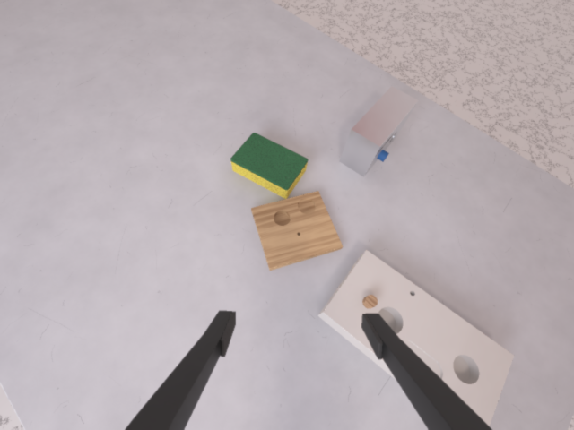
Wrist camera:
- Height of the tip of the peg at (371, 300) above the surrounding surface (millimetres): 13 millimeters
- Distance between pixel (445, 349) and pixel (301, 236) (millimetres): 229 millimeters
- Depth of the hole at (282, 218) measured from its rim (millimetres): 10 millimeters
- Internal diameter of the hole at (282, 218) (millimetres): 26 millimeters
